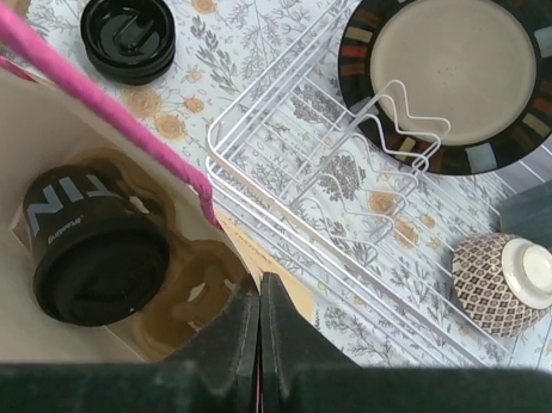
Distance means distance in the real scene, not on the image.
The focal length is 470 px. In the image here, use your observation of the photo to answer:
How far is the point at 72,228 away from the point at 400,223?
37.1 centimetres

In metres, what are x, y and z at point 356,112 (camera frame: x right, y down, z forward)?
(0.091, -0.106, 0.540)

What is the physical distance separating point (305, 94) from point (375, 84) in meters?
0.086

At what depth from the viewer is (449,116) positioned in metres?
0.499

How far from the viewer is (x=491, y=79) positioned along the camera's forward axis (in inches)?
17.99

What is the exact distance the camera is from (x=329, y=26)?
0.612m

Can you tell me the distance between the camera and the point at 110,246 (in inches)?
10.81

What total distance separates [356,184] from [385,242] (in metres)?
0.073

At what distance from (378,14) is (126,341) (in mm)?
375

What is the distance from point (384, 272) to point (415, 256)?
4.7 centimetres

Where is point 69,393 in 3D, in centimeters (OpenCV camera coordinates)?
(-1.4, 1.3, 3.2)

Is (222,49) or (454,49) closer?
(454,49)

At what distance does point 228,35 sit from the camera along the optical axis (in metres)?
0.557

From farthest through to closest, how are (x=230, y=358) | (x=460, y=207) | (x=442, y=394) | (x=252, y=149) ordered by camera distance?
(x=460, y=207)
(x=252, y=149)
(x=230, y=358)
(x=442, y=394)

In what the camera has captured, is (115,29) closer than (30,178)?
No

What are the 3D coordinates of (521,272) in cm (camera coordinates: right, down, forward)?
(24.2, 6.5, 46.3)

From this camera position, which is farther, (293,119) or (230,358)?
(293,119)

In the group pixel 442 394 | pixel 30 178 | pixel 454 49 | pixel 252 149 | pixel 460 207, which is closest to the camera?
pixel 442 394

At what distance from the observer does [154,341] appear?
313 mm

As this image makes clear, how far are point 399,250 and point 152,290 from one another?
305 millimetres

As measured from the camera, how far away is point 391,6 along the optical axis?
45.4cm

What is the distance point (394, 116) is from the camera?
1.702 ft

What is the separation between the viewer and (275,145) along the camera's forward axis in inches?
20.42
